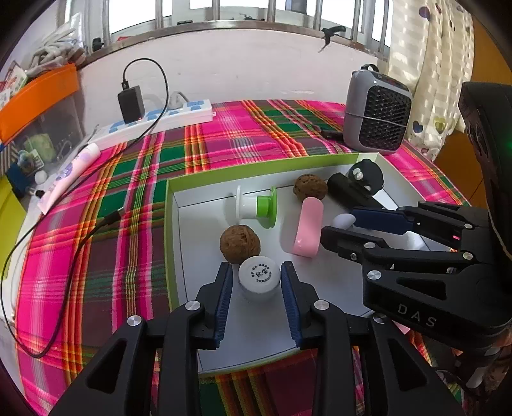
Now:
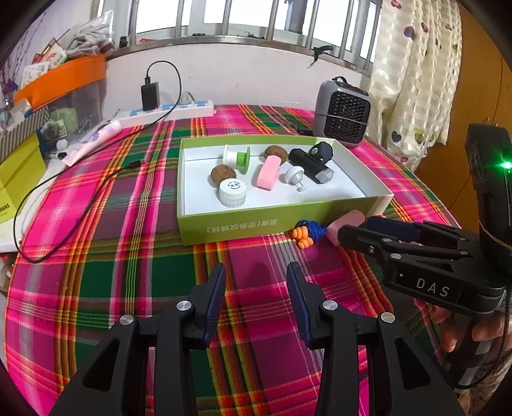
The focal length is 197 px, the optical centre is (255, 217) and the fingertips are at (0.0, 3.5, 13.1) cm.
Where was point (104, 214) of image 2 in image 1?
[86, 306]
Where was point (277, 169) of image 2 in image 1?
[320, 223]
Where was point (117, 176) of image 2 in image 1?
[93, 237]
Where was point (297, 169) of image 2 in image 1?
[346, 218]
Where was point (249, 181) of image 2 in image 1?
[277, 241]
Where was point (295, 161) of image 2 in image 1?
[333, 193]
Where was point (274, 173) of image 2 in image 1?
[318, 232]
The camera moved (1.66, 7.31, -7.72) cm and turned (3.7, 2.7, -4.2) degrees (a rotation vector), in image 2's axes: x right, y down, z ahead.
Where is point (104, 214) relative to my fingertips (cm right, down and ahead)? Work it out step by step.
In image 1: (86, 306)
Lens distortion: too large to triangulate
Depth ≈ 17.1 cm
Right of the camera ≈ -16.7 cm
Down from the camera ≈ -0.3 cm
From the fingertips = (right, down, depth) − fingertips = (-16.7, -0.3, 17.1) − (0.0, 3.5, 13.1) = (-16.7, -3.8, 4.0) cm
Would closing now pinch that exact spot? no
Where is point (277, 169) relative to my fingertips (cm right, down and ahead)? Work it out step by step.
In image 1: (320, 223)
Lens distortion: small
With the camera's turn undone = (320, 223) rotated by (-3.7, -2.7, 4.2) degrees = (309, 240)
Disparity in y = 240 − 169 = 71 px
Pixels from centre = 240 − 217 = 23 px
Depth = (focal length × move down − pixels from centre × move ahead) / disparity = (197 × 7.31 − 23 × (-7.72)) / 71 = (1440.07 − (-177.56)) / 71 = 1617.63 / 71 = 22.8 cm
Right of the camera ≈ 2.5 cm
Down from the camera ≈ -5.7 cm
From the fingertips = (right, down, depth) − fingertips = (2.5, -5.7, 22.8) − (0.0, 3.5, 13.1) = (2.5, -9.2, 9.7) cm
Would closing now pinch that exact spot? no
